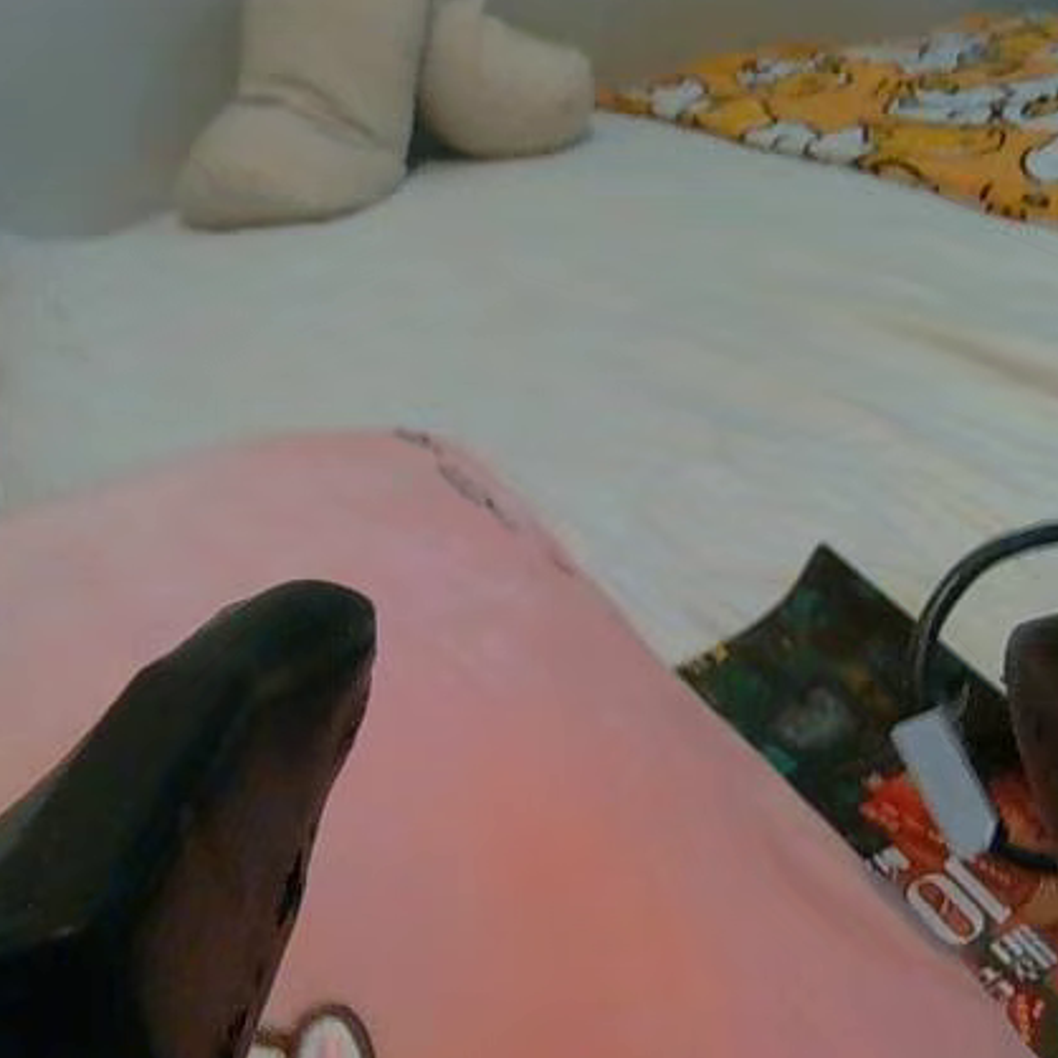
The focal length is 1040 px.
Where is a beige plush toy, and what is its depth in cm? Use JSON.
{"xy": [373, 31], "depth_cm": 103.1}
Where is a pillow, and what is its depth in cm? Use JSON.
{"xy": [575, 917], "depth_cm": 19.4}
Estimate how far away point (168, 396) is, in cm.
71.2
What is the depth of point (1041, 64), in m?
1.277
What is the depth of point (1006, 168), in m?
0.941
